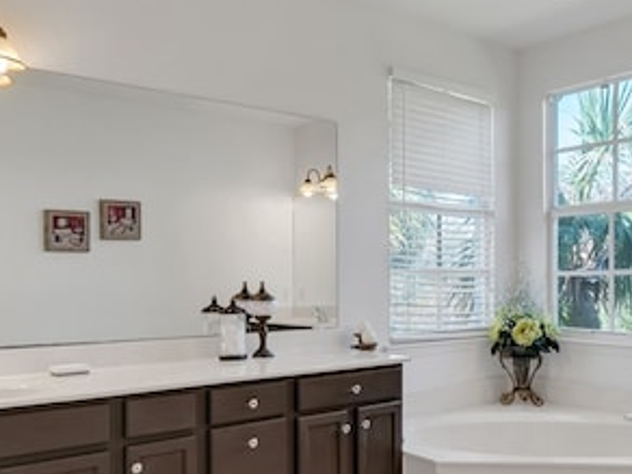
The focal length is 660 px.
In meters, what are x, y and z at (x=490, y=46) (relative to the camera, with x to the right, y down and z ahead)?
(1.16, -1.25, 4.45)

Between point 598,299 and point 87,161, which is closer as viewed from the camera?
point 87,161

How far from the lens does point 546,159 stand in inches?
175

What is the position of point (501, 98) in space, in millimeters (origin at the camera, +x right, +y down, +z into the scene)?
(1260, -924, 4503)

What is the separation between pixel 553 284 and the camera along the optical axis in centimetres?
435

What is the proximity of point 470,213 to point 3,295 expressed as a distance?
2.80 meters

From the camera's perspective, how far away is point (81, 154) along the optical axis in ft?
9.68

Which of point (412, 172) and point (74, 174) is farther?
point (412, 172)

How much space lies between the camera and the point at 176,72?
3.18 m

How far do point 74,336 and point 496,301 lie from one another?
271cm

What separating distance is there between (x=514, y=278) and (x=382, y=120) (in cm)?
149

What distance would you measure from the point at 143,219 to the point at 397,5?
1926 millimetres

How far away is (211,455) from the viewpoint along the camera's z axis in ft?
8.58

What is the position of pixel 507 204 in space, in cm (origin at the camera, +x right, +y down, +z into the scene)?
(133, -22, 452)

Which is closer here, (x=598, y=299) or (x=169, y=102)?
(x=169, y=102)

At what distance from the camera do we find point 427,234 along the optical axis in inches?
161

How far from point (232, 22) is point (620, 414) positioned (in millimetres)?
3105

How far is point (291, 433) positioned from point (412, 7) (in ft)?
8.18

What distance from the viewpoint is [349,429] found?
3049 mm

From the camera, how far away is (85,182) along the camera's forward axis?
295 centimetres

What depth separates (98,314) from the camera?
289 centimetres
